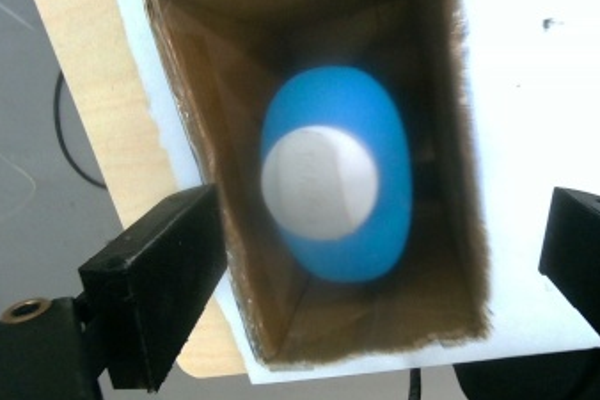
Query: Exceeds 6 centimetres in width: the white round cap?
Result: no
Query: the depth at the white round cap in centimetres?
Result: around 10.1 centimetres
